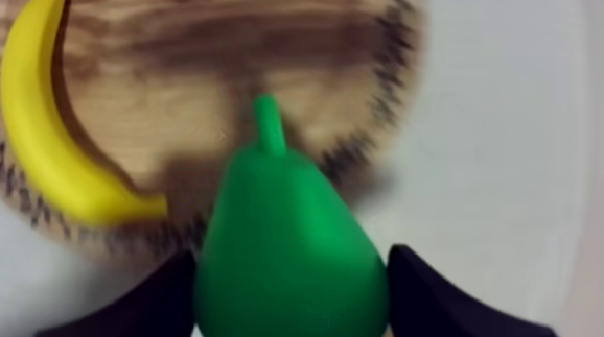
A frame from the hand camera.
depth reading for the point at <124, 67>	8.1 inches
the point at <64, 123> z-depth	7.9 inches
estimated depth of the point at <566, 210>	12.2 inches
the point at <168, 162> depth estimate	8.6 inches
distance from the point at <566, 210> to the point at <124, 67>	14.4 inches
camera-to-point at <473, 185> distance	11.0 inches
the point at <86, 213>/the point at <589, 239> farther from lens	The point at <589, 239>
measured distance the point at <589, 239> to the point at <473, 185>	6.5 inches
